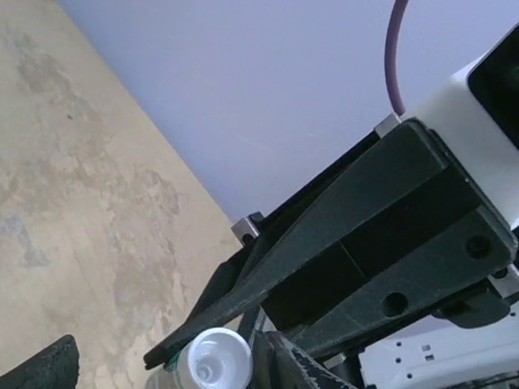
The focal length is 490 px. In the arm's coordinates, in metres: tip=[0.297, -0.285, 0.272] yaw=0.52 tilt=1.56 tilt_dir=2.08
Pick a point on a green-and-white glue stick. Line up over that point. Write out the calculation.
Green-and-white glue stick: at (204, 370)
Where the gripper would land: (173, 339)
Error right in the image: about 0.010 m
Error up in the image: about -0.009 m
Image right, in the arm's axes = (cos(yaw), sin(yaw)) = (cos(0.52), sin(0.52)) = (0.868, 0.497)
Image up, in the arm's axes = (-sin(yaw), cos(yaw)) = (-0.497, 0.868)
Move = error right * image right + error up * image up = 0.010 * (0.868, 0.497) + (-0.009) * (-0.497, 0.868) = (0.013, -0.003) m
Target = tip + move = (0.297, -0.285) + (0.013, -0.003) = (0.310, -0.288) m
Distance to move = sqrt(0.013^2 + (-0.003)^2) = 0.013 m
Lined up already (within 0.02 m)? 0.013 < 0.02, so yes
